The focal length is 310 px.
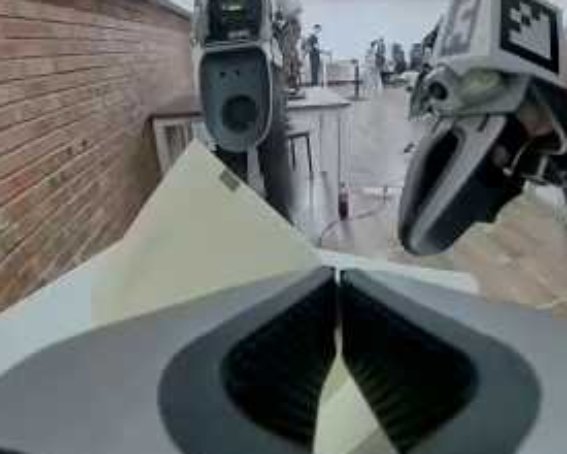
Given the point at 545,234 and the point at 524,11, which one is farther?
the point at 545,234

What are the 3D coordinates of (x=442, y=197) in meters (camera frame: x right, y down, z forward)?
(0.100, -0.015, 0.184)

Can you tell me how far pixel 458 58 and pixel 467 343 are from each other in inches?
7.44

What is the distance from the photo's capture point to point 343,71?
4888 millimetres

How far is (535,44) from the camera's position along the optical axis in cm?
13.3

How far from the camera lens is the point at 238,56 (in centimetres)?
116.4

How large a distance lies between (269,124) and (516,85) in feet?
4.038

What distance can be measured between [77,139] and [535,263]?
2203mm

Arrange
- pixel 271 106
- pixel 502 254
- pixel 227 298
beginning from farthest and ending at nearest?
1. pixel 502 254
2. pixel 271 106
3. pixel 227 298

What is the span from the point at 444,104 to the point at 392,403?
0.682 ft

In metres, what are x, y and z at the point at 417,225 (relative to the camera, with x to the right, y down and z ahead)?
(0.086, 0.003, 0.194)

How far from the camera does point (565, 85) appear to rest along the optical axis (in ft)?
0.444

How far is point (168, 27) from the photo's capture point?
1944mm

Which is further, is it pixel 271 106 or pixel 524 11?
pixel 271 106

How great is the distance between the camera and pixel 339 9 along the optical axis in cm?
430.9

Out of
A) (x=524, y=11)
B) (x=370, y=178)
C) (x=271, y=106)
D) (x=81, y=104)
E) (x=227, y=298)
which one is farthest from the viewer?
(x=370, y=178)

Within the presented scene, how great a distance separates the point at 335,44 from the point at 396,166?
3.203m

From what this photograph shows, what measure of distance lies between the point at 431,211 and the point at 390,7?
18.503ft

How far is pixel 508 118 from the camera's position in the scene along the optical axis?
6.07 inches

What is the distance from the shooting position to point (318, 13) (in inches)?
173.54

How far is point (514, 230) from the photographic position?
1692 millimetres

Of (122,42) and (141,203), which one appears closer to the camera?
(122,42)

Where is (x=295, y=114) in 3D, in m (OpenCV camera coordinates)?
(0.065, -0.662, 1.775)
